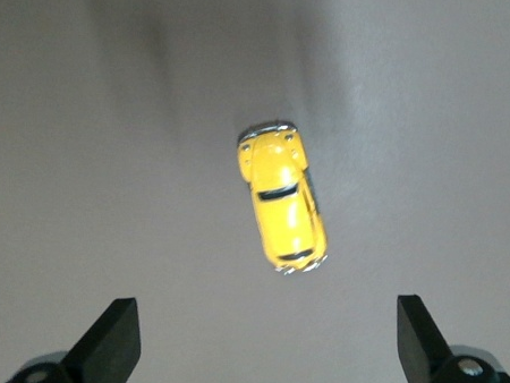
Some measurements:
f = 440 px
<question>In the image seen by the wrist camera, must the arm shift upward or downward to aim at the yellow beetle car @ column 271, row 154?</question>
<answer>Up</answer>
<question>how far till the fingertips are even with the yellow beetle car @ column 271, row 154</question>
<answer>12.5 centimetres</answer>
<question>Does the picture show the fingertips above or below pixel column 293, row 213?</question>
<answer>Below</answer>
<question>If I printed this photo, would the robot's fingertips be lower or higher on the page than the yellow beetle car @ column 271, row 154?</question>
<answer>Lower</answer>
